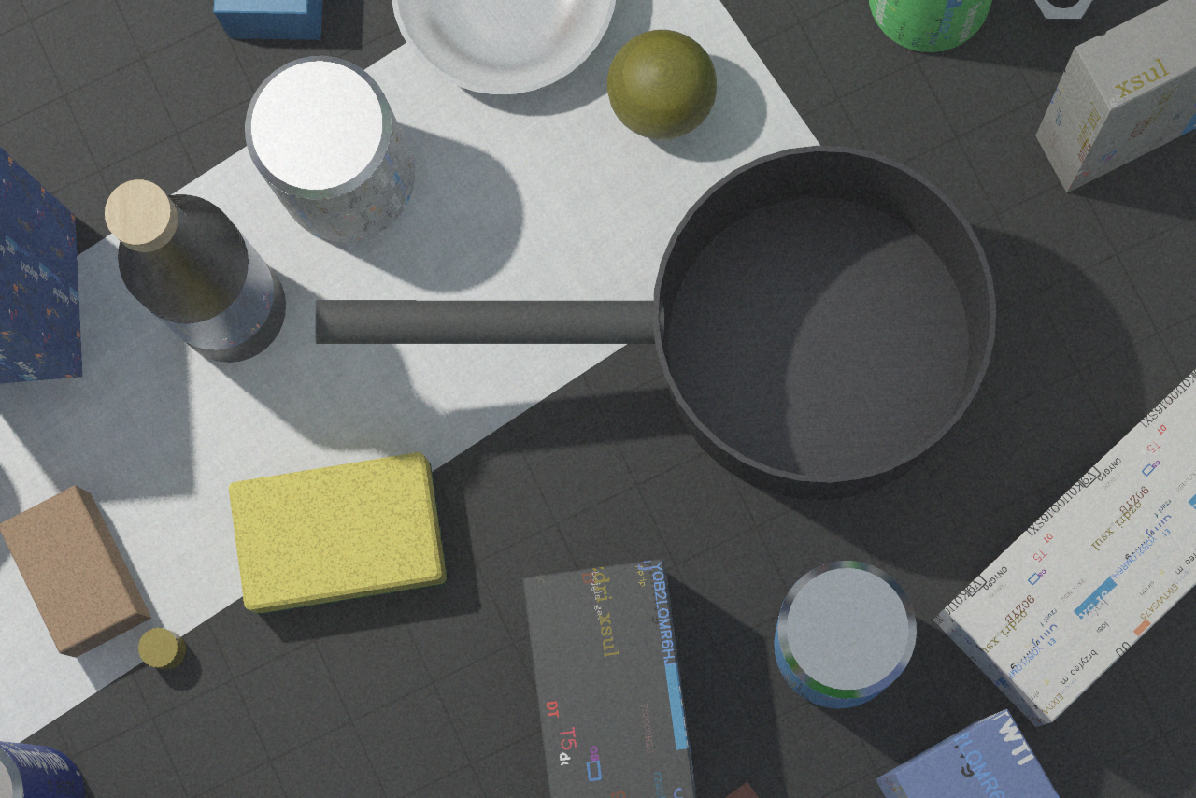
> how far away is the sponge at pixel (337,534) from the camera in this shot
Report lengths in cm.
~140 cm.
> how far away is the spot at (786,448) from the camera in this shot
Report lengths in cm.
~143 cm.
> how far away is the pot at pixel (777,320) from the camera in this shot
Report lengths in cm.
~144 cm.
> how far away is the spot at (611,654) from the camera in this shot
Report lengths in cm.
~134 cm.
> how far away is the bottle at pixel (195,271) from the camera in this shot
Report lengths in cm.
~129 cm.
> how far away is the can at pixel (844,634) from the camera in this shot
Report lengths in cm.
~129 cm.
